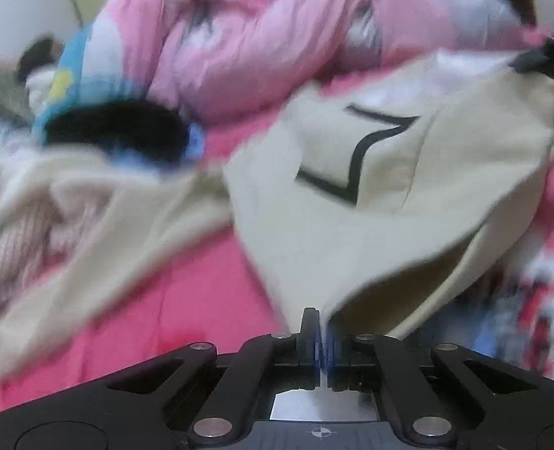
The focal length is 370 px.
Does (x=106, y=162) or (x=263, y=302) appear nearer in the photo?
(x=263, y=302)

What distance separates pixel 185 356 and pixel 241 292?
18.8cm

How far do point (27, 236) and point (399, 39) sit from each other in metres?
0.783

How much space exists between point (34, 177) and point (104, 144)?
0.131 meters

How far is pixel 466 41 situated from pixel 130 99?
0.655 metres

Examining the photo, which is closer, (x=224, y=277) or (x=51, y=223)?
(x=224, y=277)

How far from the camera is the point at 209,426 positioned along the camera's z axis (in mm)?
63

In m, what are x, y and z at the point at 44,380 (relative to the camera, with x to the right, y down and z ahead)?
(-0.205, 0.130, 0.253)

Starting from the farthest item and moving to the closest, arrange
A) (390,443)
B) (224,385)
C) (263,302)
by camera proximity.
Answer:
(263,302) > (224,385) > (390,443)

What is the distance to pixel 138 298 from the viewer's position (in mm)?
319

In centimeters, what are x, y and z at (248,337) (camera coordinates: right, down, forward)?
(-2.0, 7.4, 23.6)

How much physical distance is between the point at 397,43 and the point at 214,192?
570 mm

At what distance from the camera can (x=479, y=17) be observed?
592mm

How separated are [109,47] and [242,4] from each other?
338 mm

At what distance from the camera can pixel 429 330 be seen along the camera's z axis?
18.9 cm

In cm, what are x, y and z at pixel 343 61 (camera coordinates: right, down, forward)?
(14.2, -36.9, 76.7)

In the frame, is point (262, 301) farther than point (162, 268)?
No

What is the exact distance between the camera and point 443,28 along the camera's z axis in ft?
2.101

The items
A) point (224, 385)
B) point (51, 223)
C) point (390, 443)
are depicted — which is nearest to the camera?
point (390, 443)

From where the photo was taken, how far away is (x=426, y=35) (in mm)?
665

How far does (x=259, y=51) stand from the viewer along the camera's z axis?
69.0cm

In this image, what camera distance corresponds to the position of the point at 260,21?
714mm

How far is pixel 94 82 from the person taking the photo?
728 mm
